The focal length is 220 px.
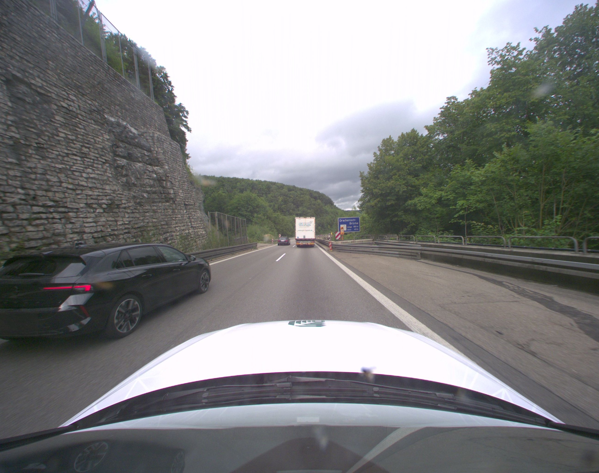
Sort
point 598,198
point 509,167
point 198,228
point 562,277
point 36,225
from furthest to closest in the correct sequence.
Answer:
1. point 198,228
2. point 509,167
3. point 598,198
4. point 36,225
5. point 562,277

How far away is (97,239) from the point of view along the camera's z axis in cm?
826

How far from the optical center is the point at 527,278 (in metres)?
6.49

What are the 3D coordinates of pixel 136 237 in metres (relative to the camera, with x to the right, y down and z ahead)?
(-7.57, 0.09, 10.17)

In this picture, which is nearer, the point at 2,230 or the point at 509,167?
the point at 2,230

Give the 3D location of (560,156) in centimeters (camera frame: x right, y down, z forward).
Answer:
(1071, -326, 936)

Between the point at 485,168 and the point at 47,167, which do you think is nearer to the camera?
the point at 47,167

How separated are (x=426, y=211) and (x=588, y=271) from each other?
17.7 meters

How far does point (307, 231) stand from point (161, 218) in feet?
57.8

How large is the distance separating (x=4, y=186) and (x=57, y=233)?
1621 mm

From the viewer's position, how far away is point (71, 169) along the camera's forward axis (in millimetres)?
8016

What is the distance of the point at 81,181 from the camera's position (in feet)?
27.2

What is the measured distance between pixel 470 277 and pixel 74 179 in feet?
45.7

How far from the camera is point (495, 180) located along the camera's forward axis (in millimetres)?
13105

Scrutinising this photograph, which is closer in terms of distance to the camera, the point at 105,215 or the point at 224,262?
the point at 105,215

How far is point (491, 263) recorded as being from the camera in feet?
25.7

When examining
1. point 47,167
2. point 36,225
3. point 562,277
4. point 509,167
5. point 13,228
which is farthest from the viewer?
point 509,167

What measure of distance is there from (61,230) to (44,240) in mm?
594

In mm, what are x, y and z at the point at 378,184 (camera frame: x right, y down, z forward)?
(6915, -4656, 20750)

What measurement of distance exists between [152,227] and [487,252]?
44.8 ft

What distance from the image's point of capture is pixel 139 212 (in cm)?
1089

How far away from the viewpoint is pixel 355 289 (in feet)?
20.6

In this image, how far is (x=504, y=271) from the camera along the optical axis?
7258 mm
